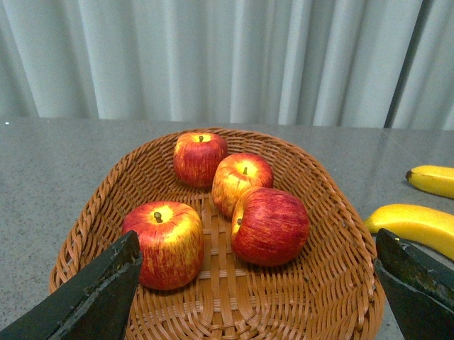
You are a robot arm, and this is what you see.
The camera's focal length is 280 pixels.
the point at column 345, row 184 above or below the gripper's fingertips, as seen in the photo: Above.
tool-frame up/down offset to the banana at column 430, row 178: Down by 5.3 inches.
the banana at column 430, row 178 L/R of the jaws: Right.
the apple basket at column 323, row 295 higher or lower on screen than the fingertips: Lower.
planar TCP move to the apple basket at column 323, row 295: Right by 2.7 inches, down by 5.0 inches.
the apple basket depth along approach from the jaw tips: 2.7 inches.
